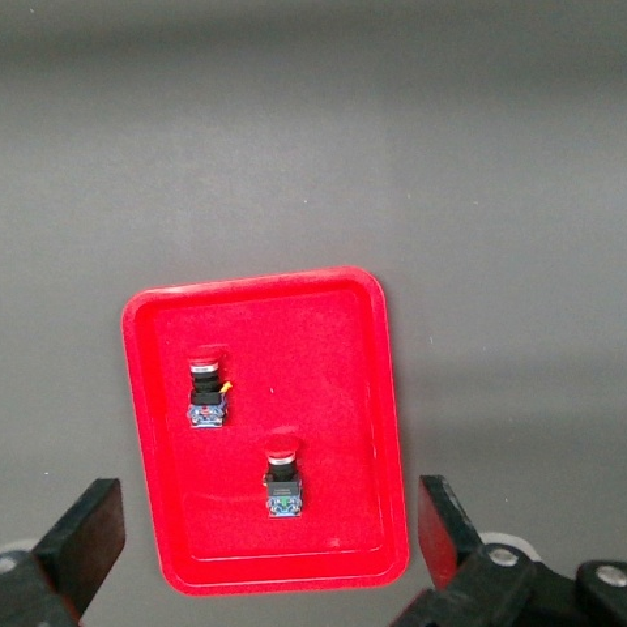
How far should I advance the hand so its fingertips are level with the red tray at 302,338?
The forward distance from the fingertips along the gripper's pointing direction to the red tray at 302,338 is 0.362m.

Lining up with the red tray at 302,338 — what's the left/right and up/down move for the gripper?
The alignment correction needed for the red tray at 302,338 in the end effector's frame is 0.007m right and 0.010m up.

